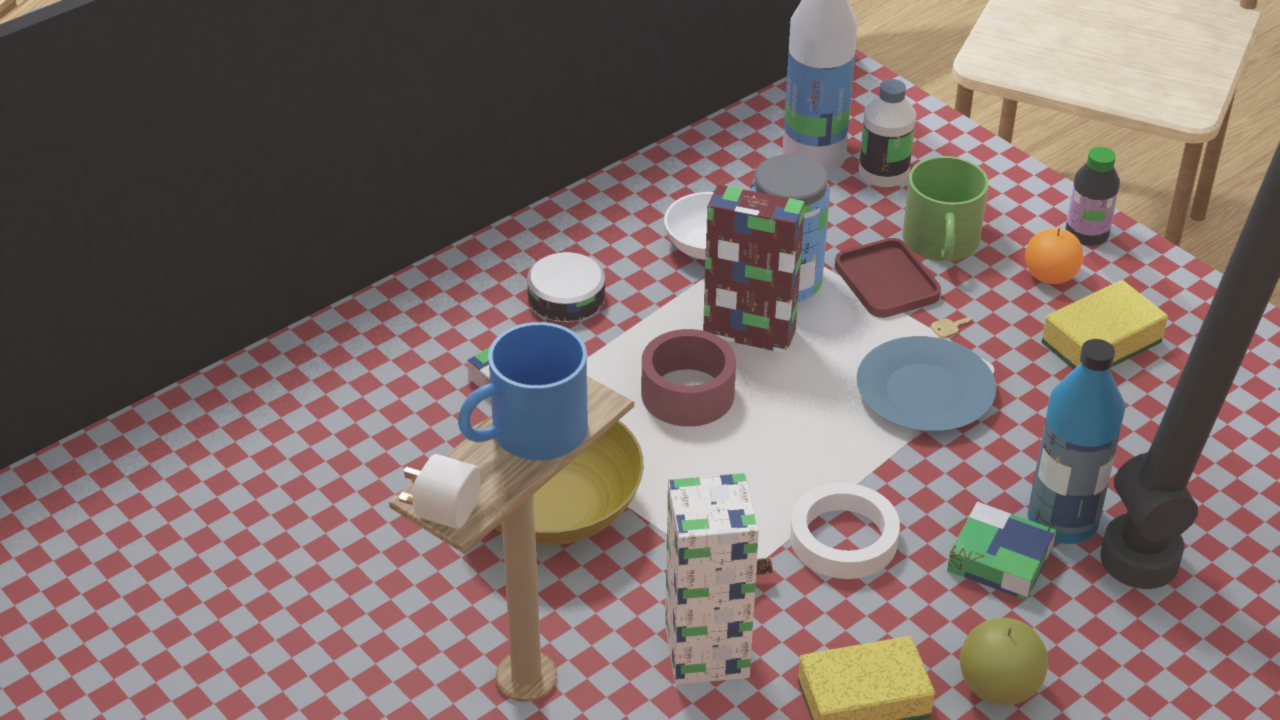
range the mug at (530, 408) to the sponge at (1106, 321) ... 0.81 m
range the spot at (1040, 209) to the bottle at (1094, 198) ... 0.10 m
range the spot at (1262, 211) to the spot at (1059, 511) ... 0.40 m
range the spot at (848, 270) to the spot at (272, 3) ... 0.70 m
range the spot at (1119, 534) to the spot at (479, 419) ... 0.65 m
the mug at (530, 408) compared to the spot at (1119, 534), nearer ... The mug at (530, 408)
